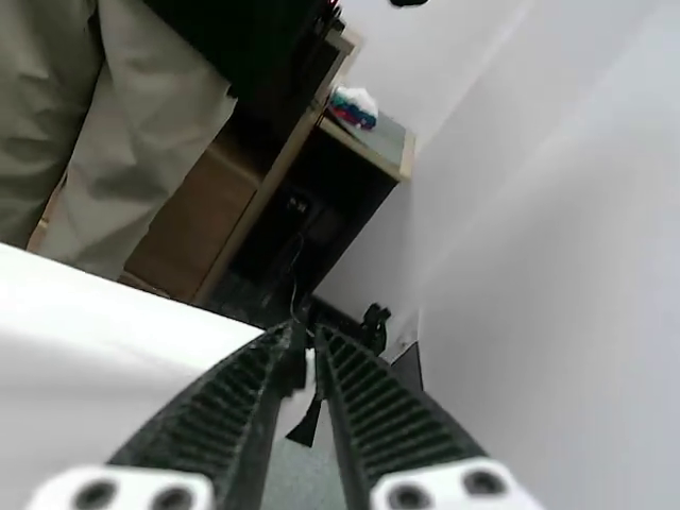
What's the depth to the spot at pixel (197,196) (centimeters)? The distance between the lens and the spot at pixel (197,196) is 100 cm.
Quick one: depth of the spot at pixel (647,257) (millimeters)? In camera coordinates, the spot at pixel (647,257) has a depth of 665 mm.
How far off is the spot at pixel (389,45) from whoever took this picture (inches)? Relative to the camera, the spot at pixel (389,45) sits at a depth of 54 in.
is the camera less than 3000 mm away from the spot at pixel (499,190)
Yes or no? Yes
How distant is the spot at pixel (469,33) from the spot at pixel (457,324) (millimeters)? The real-world distance between the spot at pixel (457,324) and the spot at pixel (469,33) is approximately 790 mm.
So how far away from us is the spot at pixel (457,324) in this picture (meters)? Seen from the camera, the spot at pixel (457,324) lies at a depth of 1.12 m.
